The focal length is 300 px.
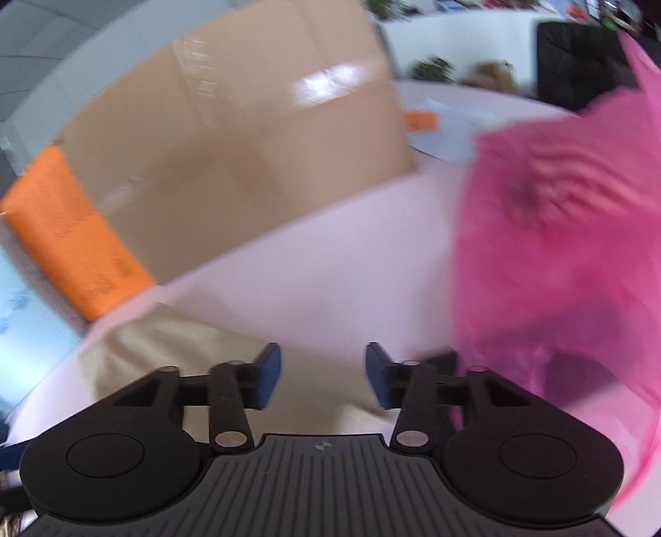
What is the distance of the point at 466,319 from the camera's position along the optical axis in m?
0.196

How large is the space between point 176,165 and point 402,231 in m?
0.284

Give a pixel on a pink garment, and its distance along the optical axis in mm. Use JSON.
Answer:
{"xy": [558, 248], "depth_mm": 194}

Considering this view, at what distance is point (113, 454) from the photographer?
44mm

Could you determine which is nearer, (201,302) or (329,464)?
(329,464)

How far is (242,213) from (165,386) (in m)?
0.345

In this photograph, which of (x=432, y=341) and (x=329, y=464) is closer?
(x=329, y=464)

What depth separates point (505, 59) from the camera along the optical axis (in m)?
1.971

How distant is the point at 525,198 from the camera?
230 millimetres

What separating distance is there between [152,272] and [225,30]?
348 millimetres

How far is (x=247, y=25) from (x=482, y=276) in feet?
1.111

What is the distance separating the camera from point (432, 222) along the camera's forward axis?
31.3cm

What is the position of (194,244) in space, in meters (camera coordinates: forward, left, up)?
(0.409, 0.176, 0.046)

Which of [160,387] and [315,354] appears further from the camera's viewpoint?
[315,354]

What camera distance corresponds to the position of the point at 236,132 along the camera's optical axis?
324 millimetres

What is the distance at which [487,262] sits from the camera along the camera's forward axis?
0.739 ft

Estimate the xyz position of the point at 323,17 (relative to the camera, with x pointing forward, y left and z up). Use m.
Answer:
(0.245, -0.005, 0.283)

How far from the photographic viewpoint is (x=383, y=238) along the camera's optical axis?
0.322 meters
